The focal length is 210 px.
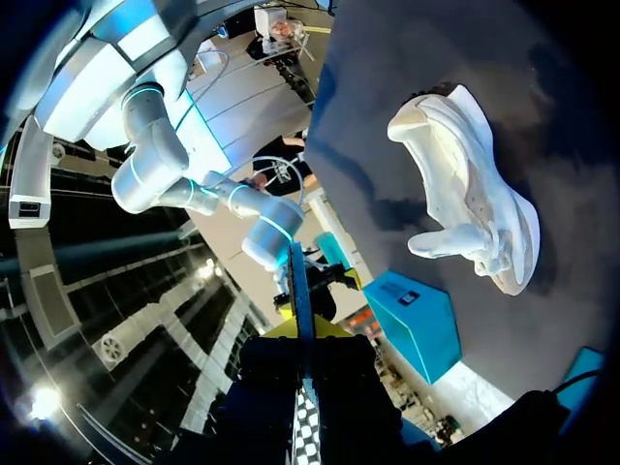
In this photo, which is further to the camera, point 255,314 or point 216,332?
point 255,314

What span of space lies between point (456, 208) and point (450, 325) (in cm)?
41.7

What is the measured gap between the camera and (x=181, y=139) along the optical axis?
56.57 inches

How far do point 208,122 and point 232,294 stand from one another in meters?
5.473

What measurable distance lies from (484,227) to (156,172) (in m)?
0.504

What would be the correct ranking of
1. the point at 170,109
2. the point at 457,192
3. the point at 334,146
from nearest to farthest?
1. the point at 457,192
2. the point at 334,146
3. the point at 170,109

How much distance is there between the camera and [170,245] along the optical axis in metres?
5.020

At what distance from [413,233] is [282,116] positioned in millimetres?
2210

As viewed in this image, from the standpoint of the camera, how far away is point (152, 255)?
164.49 inches

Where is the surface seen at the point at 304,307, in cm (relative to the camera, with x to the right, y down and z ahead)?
(-0.2, 3.4, 9.5)

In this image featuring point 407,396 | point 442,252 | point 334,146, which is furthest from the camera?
point 407,396

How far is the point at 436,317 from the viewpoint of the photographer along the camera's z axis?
16.77 inches

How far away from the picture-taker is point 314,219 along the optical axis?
2.307 meters

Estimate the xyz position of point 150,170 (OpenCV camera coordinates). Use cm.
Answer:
(-30.5, -13.0, 29.4)

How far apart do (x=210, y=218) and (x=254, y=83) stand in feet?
5.719

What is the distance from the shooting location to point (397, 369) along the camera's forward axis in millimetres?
4977

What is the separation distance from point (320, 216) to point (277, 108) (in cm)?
143.3

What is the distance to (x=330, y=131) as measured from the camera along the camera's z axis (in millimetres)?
564

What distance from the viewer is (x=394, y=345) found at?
2.395 ft

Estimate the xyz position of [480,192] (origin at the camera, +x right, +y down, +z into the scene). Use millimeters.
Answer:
(157, -41, 134)

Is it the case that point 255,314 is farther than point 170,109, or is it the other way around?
point 255,314

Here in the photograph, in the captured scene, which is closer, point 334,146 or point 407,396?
point 334,146

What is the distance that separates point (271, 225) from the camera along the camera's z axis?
0.494 m
